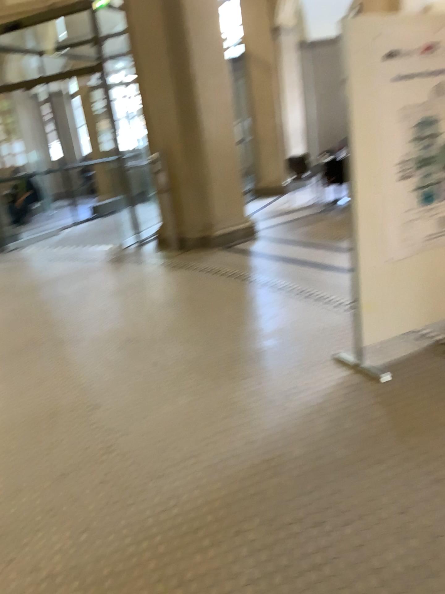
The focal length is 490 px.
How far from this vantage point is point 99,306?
4914mm

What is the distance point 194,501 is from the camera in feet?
7.00

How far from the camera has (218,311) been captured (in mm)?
4344

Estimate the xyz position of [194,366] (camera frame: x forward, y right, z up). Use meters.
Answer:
(3.37, -0.20, -0.49)

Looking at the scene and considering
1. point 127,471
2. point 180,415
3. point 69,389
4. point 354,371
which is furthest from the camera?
point 69,389

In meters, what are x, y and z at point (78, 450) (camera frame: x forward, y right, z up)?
(2.61, -0.77, -0.82)

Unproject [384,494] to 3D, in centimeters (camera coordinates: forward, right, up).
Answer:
(202, 66, -82)

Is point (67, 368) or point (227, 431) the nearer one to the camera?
point (227, 431)

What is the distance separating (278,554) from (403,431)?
0.92 m

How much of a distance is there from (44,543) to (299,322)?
240 cm

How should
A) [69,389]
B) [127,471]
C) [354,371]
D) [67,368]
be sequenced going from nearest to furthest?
[127,471] < [354,371] < [69,389] < [67,368]

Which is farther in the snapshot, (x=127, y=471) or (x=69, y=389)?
(x=69, y=389)

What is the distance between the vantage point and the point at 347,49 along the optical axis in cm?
251

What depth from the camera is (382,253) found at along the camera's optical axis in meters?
2.89

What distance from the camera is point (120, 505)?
217cm

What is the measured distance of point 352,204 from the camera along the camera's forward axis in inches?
108

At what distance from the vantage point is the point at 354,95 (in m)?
2.57

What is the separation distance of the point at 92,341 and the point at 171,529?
2.30 m

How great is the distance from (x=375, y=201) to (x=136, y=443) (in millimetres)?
1863

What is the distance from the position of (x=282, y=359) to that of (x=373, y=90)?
1706 millimetres

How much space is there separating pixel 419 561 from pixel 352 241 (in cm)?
166

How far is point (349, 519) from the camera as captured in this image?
1926 millimetres

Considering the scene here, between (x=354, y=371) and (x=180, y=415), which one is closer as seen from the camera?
(x=180, y=415)
